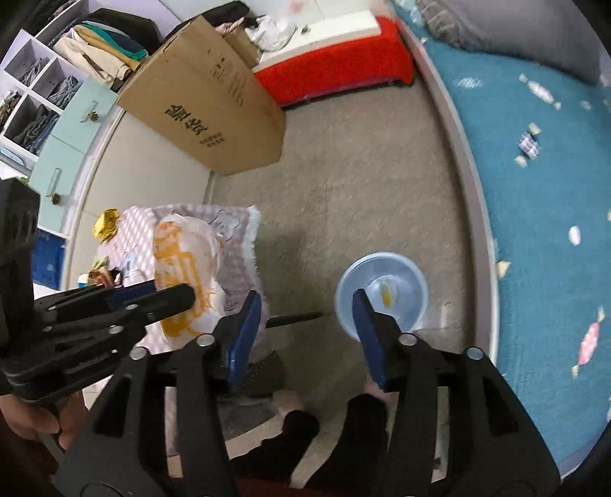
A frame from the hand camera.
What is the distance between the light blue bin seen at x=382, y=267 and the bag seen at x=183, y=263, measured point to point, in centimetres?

64.5 cm.

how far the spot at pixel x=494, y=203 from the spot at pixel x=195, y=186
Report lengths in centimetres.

135.6 cm.

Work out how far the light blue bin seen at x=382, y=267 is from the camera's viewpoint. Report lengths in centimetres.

70.3 cm.

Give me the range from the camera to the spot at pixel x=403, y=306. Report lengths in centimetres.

73.3 cm.

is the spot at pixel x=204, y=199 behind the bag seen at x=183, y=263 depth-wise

Yes.

